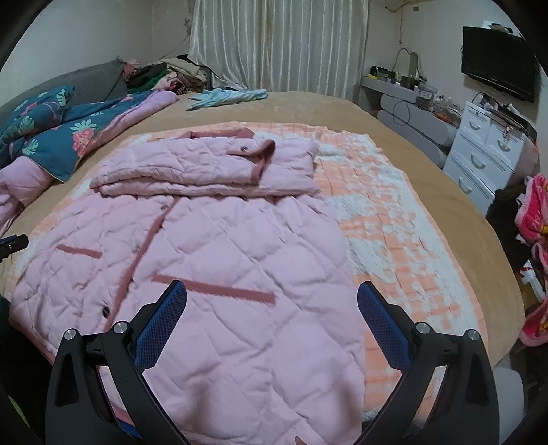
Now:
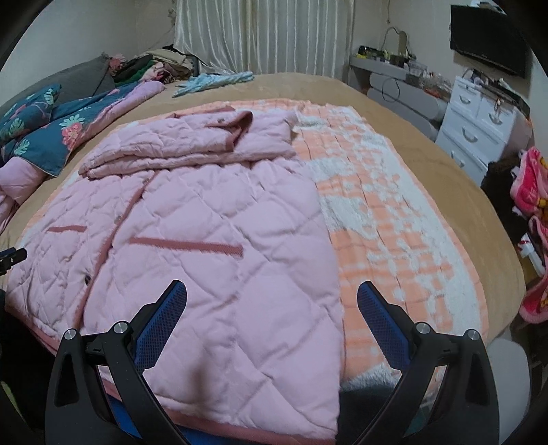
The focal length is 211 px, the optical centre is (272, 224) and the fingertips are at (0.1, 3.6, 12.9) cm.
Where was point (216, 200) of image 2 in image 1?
[244, 240]
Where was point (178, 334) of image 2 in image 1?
[215, 380]
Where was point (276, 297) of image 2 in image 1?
[309, 346]
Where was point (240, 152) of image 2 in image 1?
[265, 186]
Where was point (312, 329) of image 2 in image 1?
[342, 374]
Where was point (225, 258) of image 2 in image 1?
[258, 306]
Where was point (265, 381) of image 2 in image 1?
[299, 419]
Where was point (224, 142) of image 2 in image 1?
[250, 176]
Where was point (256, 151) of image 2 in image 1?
[282, 188]
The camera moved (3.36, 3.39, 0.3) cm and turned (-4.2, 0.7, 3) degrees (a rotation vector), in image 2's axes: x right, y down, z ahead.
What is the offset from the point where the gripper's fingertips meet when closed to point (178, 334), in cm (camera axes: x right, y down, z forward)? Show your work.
In image 1: (215, 380)
Lens distortion: too large to triangulate
Depth ≈ 14.4 cm
Right of the camera ≈ -7.8 cm
Down from the camera ≈ 9.1 cm
From the fingertips = (right, down, depth) - fingertips = (-7.8, 9.1, 14.4) - (0.1, 3.6, 12.9) = (-7.9, 5.5, 1.5) cm
Is that point where the fingertips would close? no
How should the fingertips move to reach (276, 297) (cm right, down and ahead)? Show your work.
In image 1: (309, 346)
Lens distortion: too large to triangulate
Depth ≈ 16.9 cm
Right of the camera ≈ 0.3 cm
Down from the camera ≈ 6.1 cm
From the fingertips = (right, down, depth) - fingertips = (0.3, 6.1, 16.9) - (0.1, 3.6, 12.9) = (0.2, 2.5, 4.0) cm
Is that point where the fingertips would close? no
